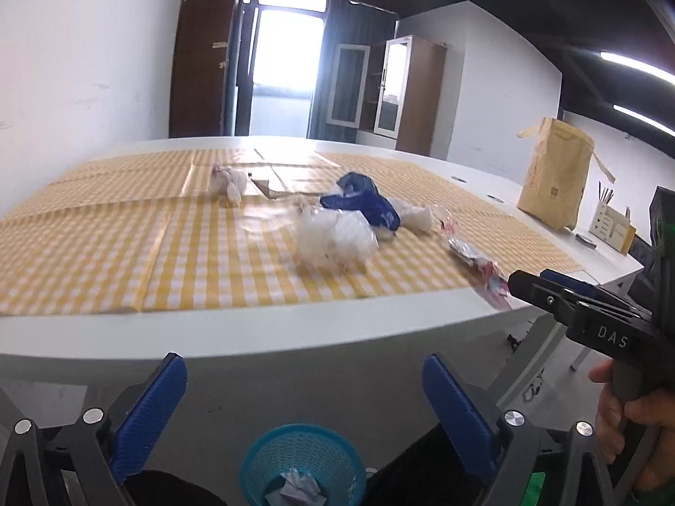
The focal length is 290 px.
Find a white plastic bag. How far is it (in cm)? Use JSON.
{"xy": [337, 239], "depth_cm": 26.5}
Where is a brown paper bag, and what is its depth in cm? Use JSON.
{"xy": [549, 197], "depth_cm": 62.6}
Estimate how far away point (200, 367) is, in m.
0.184
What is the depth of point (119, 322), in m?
0.193
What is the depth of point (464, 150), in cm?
226.6
